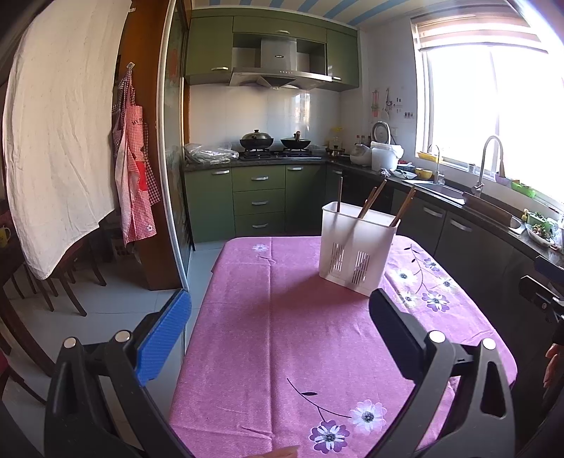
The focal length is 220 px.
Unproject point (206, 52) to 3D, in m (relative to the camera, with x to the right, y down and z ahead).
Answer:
(-0.653, -1.593, 1.352)

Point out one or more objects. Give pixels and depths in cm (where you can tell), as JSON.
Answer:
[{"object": "white sheet", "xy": [60, 134]}, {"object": "checked apron", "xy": [136, 176], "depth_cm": 96.6}, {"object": "pink floral cloth", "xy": [282, 335], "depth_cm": 32.3}, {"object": "white slotted plastic utensil holder", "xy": [354, 247], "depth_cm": 38.2}]

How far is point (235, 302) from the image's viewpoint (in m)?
0.39

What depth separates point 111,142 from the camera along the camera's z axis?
88.1 cm

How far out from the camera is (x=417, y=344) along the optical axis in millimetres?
61

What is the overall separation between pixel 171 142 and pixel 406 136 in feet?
6.27

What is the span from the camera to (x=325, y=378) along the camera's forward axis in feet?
0.81

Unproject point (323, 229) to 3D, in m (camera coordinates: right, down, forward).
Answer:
(0.086, -0.003, 0.418)

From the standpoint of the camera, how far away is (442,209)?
2.748ft

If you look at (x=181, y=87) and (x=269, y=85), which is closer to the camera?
(x=181, y=87)

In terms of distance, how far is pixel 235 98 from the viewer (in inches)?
76.31

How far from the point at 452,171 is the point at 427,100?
70.0 centimetres

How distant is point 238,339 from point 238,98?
2.30 metres

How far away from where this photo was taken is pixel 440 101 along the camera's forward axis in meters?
1.19

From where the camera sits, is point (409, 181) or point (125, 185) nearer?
point (125, 185)

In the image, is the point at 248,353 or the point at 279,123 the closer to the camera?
the point at 248,353

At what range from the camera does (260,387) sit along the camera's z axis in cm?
23.5

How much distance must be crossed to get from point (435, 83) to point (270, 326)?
2.13 m
